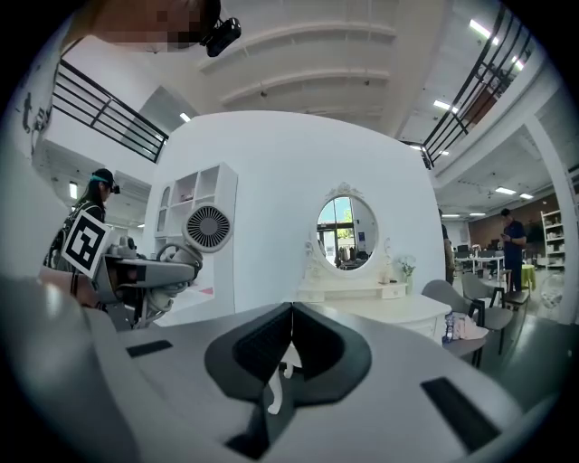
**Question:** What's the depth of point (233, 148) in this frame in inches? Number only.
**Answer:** 51.8

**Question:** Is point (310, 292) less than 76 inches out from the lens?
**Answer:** Yes

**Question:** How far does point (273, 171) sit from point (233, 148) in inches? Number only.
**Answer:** 24.9

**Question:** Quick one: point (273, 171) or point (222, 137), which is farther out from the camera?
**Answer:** point (222, 137)

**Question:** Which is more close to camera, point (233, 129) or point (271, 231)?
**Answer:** point (271, 231)

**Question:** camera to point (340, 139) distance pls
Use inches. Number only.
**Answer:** 42.4

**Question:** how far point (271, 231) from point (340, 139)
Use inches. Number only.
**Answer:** 41.3

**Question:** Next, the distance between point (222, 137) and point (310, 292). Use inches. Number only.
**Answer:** 77.0

